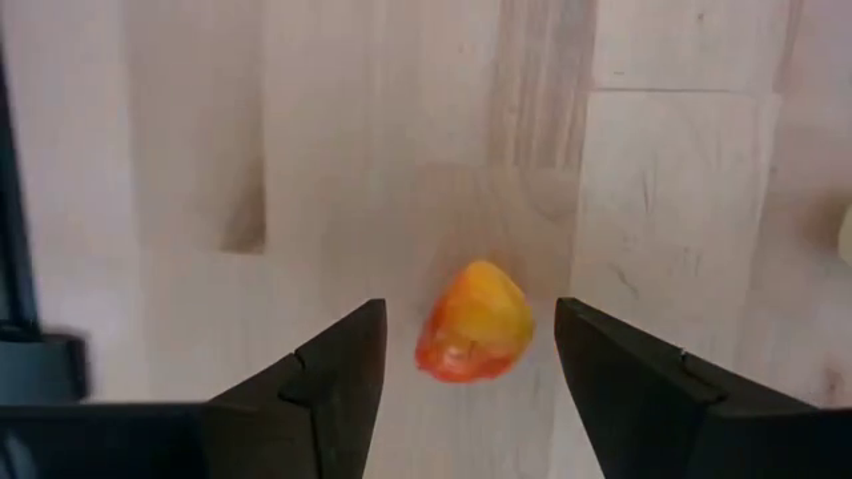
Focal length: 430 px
| the small orange-yellow fruit z-depth | 4.1 inches. |
